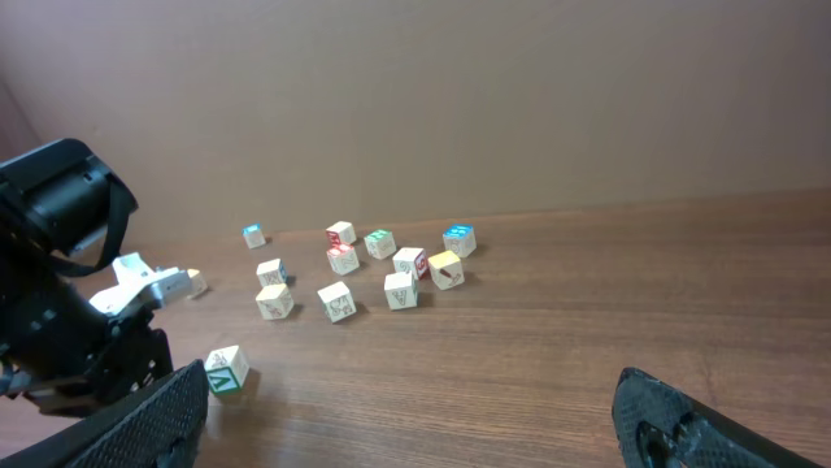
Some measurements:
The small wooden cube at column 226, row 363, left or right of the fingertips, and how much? Left 17.2 cm
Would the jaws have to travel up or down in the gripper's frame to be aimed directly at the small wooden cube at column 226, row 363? Down
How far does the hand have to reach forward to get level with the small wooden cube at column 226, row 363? 22.9 cm
